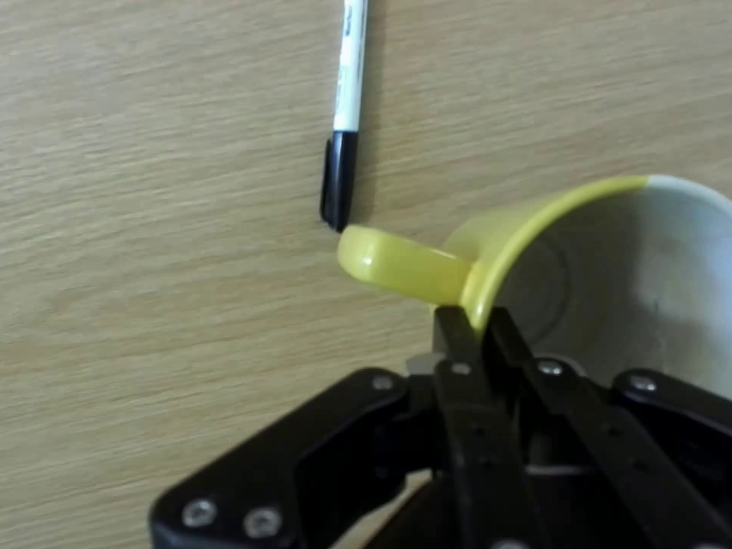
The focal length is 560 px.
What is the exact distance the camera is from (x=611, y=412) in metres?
0.10

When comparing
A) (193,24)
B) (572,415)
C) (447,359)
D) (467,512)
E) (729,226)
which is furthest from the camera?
(193,24)

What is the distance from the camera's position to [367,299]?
31.7 cm

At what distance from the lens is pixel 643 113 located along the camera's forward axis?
0.32m

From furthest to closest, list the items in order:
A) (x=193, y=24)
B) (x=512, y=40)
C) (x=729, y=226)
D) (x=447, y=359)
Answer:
(x=512, y=40) > (x=193, y=24) > (x=729, y=226) > (x=447, y=359)

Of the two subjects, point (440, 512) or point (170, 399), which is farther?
point (170, 399)

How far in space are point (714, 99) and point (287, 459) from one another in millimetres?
337

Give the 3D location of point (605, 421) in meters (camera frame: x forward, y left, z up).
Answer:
(0.099, -0.043, -0.026)

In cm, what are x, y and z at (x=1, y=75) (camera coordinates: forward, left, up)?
(27.1, 17.4, 9.5)

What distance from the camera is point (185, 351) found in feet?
1.02

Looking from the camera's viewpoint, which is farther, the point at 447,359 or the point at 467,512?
the point at 447,359

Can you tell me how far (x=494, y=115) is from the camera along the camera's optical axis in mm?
306

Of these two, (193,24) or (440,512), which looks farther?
(193,24)

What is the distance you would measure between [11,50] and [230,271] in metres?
0.14

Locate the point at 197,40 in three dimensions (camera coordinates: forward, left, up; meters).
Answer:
(0.279, 0.083, 0.116)

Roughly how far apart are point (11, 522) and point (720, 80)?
18.59 inches

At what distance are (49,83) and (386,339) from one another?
8.49 inches

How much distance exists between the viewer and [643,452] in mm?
91

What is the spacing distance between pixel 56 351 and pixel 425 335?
0.20 m

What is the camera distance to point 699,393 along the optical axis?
0.380 ft

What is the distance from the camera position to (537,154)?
313mm

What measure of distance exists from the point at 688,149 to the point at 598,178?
0.189 ft

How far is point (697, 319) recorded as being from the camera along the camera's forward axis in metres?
0.19
